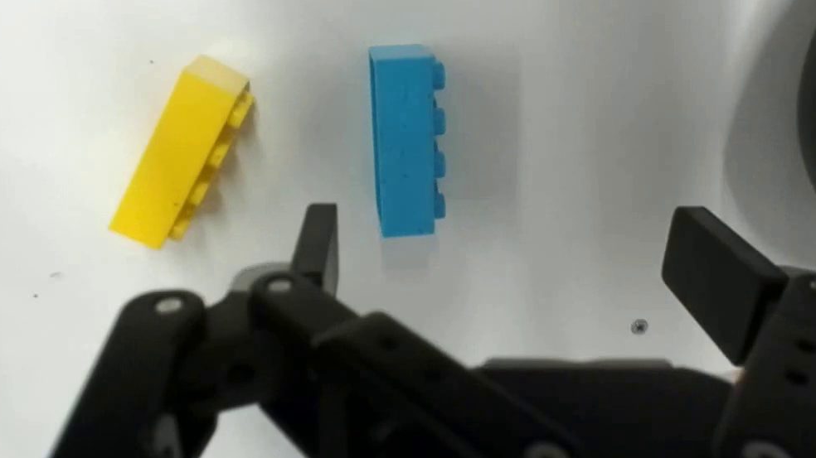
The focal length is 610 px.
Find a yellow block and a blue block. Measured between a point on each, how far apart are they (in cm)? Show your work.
Yellow block: pixel (178, 151), depth ≈ 20.3 cm
Blue block: pixel (404, 142), depth ≈ 20.7 cm
Gap across the image ≈ 7.5 cm
Depth gap = 20.7 - 20.3 = 0.4 cm
Total distance = √(gap across the image² + depth gap²) = √(7.5² + 0.4²) = 7.5 cm
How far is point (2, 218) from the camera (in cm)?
23.9
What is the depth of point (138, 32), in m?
0.22
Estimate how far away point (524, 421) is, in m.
0.07
